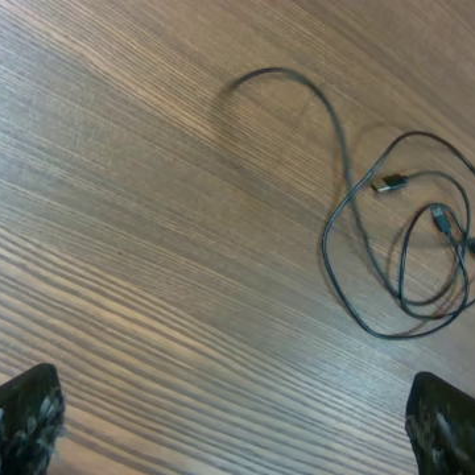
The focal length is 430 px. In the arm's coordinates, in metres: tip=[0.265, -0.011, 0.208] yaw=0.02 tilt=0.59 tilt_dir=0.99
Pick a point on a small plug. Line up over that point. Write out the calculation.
Small plug: at (393, 182)
Spot straight below the gripper: (128, 290)
Gap right in the picture ~ 0.233 m
Gap up in the picture ~ 0.092 m
Picture right, in the arm's axes = (cos(yaw), sin(yaw)) = (cos(0.02), sin(0.02)) = (1.000, 0.020)
Picture up, in the arm's axes = (-sin(yaw), cos(yaw)) = (-0.020, 1.000)
Move = gap right * picture right + gap up * picture up = 0.233 * (1.000, 0.020) + 0.092 * (-0.020, 1.000) = (0.231, 0.097) m
Target = tip + move = (0.265, -0.011) + (0.231, 0.097) = (0.496, 0.086) m
Distance to move = sqrt(0.231**2 + 0.097**2) = 0.251 m
Lined up already (within 0.02 m)? 0.251 >= 0.02, so no
